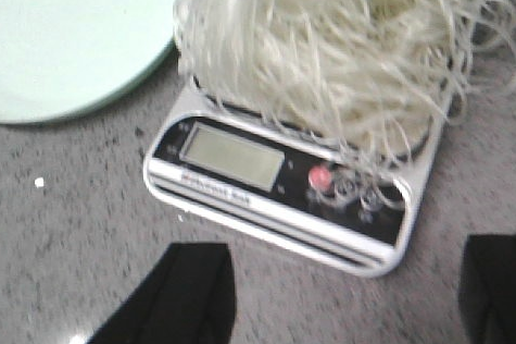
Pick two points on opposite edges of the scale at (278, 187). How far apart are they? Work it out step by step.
Actual size ≈ 14.9 cm
Edges: (162, 126), (419, 203)
Size in the image = √((419 − 162)² + (203 − 126)²) = 268 px
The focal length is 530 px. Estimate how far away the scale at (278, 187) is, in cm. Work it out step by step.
Distance from the camera = focal length × actual size / size in the image = 530 × 14.9 / 268 = 29.5 cm
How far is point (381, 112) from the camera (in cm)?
25.7
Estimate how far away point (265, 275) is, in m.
0.286
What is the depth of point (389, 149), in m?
0.276
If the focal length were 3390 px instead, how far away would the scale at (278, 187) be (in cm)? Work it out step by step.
Distance from the camera = focal length × actual size / size in the image = 3390 × 14.9 / 268 = 188.5 cm
